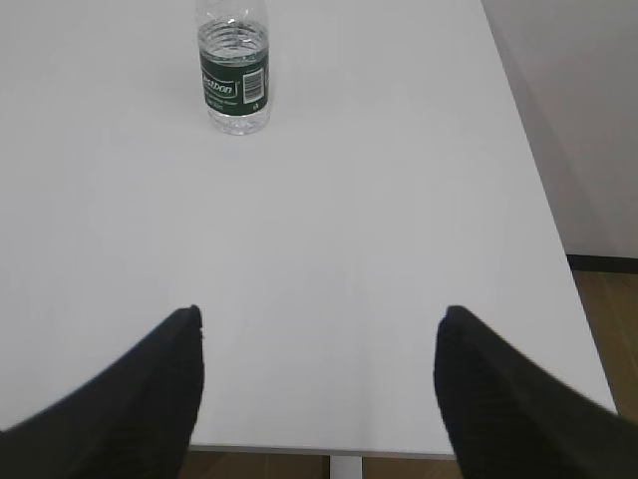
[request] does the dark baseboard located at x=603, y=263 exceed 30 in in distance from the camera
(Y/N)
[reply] Y
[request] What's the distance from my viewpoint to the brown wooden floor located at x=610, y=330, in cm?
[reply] Approx. 120.8 cm
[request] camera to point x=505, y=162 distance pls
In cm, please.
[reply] Approx. 47.0 cm
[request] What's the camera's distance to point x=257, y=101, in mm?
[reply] Approx. 443 mm
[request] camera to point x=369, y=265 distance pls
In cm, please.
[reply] Approx. 38.9 cm
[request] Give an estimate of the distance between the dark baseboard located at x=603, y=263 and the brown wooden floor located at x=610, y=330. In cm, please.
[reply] Approx. 16.6 cm
